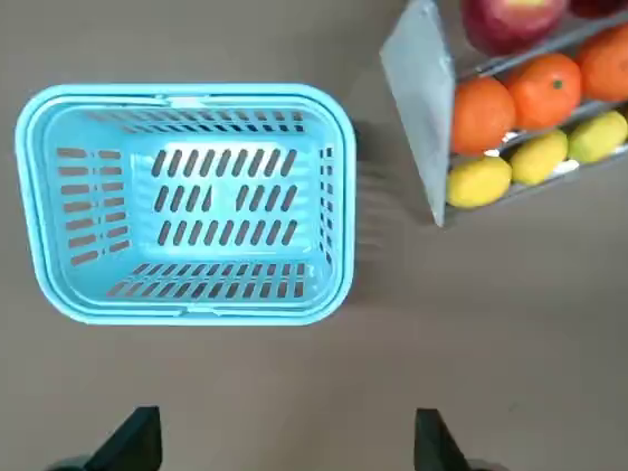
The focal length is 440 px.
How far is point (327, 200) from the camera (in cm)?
48.8
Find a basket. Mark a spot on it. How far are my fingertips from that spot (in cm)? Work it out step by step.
Where the fingertips would meet: at (290, 415), depth ≈ 15.6 cm
Basket: at (183, 94), depth ≈ 39.9 cm
Forward = object depth - fingertip depth = 39.9 - 15.6 = 24.3 cm
Right of the fingertips ≈ -11.2 cm
Down from the fingertips ≈ -21.7 cm
Straight-line distance = √(forward² + right² + down²) = √(24.3² + (-11.2)² + (-21.7)²) = 34.5 cm
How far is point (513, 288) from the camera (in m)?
0.624
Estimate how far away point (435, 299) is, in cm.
62.7
